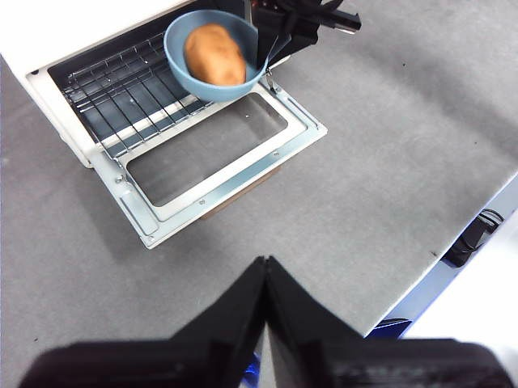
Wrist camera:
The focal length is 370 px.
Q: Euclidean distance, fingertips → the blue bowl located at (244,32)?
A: 0.438 metres
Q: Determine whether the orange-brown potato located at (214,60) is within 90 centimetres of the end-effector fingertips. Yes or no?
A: Yes
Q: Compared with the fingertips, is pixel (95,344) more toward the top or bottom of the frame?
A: Bottom
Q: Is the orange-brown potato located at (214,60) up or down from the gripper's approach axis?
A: Up
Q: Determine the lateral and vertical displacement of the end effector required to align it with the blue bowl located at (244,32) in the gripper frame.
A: Left by 0.029 metres, up by 0.101 metres
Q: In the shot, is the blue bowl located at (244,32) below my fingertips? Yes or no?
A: No
